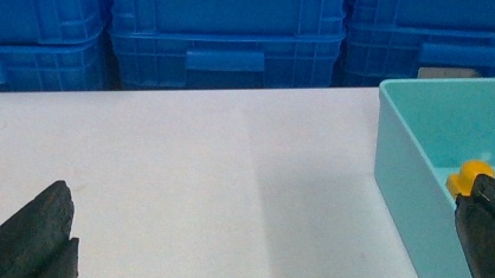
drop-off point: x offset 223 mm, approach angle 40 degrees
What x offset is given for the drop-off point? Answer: The x offset is 223 mm.
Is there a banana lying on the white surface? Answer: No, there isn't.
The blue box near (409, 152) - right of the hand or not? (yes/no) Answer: yes
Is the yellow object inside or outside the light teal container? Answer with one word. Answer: Inside
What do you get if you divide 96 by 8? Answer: 96 divided by 8 is 12.
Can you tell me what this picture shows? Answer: A white tabletop with a light teal container holding a yellow object on the right, dark blue crates behind, and black gripper fingers at the lower edges.
